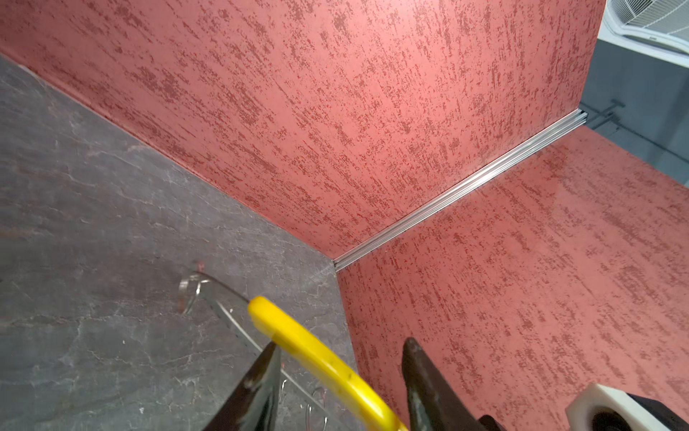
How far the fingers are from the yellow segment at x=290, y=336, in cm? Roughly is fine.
Around 2 centimetres

